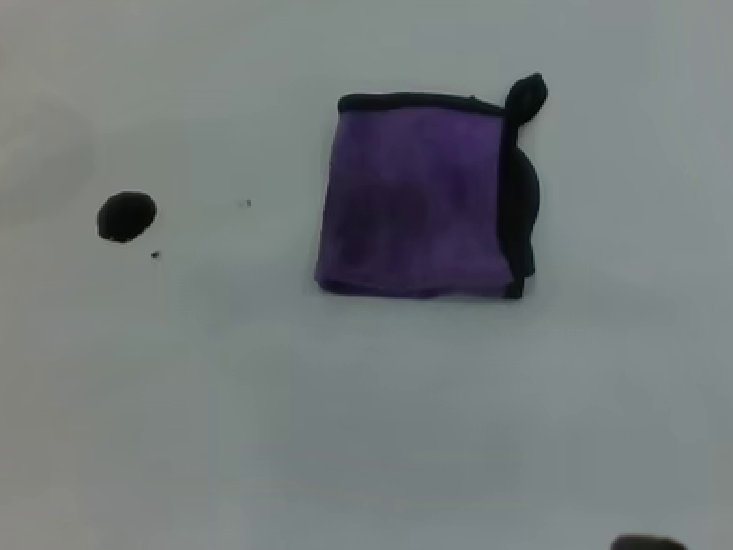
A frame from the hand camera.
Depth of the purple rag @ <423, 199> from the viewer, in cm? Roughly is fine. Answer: 59 cm
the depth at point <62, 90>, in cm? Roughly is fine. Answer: 67 cm
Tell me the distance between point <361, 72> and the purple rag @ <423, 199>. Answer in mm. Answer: 108 mm
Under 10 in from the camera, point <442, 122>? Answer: no
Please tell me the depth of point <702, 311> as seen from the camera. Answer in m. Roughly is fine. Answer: 0.55 m
